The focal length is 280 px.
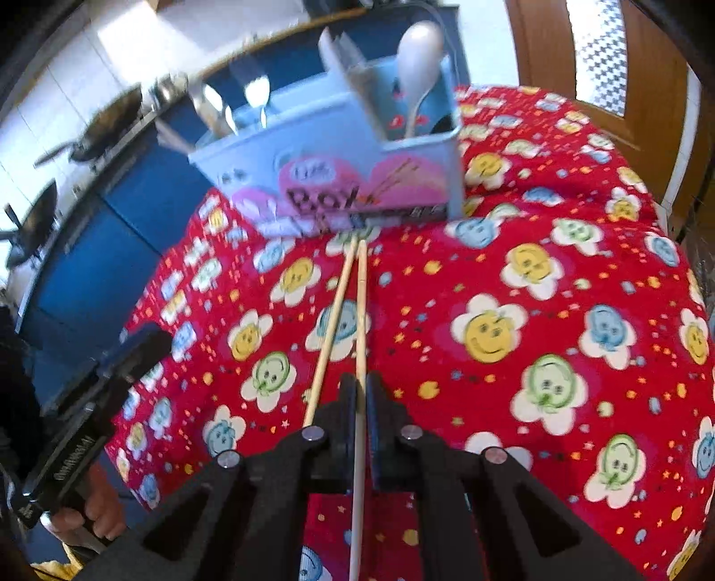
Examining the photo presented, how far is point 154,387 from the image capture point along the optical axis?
204 millimetres

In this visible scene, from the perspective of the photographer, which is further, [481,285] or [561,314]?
[481,285]

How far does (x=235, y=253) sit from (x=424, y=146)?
20.2 centimetres

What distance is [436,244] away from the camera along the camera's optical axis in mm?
171

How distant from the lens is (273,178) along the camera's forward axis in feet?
0.54

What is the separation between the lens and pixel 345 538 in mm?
101

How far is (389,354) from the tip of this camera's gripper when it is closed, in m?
0.03

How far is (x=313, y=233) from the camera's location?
219 mm

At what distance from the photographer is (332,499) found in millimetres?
115

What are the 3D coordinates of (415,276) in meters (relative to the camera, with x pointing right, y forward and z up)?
(0.035, 0.163, 0.021)

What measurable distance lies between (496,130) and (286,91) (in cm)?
21.2

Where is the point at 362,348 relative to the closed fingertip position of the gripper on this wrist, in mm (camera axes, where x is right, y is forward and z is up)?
(1, 9, 17)

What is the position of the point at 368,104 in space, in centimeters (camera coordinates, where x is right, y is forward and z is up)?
(0.7, 15.5, 14.7)

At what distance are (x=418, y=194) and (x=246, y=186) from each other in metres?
0.12

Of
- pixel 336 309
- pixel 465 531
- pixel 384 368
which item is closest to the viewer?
pixel 465 531

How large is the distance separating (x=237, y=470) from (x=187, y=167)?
0.77m

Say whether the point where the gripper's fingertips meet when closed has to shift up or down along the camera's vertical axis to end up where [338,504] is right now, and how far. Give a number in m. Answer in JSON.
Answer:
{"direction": "down", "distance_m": 0.061}

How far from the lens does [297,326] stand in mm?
177

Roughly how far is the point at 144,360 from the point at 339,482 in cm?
13.2

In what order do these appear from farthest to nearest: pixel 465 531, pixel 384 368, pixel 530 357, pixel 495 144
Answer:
pixel 495 144 > pixel 384 368 > pixel 530 357 > pixel 465 531

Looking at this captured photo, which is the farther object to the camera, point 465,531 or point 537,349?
point 537,349

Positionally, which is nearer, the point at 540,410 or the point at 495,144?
the point at 540,410

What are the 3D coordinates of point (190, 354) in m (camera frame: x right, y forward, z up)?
(-0.146, 0.203, -0.038)

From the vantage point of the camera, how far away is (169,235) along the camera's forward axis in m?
0.61

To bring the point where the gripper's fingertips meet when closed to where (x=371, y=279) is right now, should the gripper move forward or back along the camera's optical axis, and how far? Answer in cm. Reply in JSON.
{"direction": "forward", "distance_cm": 4.6}

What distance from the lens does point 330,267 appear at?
19.3 cm

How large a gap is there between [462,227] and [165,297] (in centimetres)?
31.8
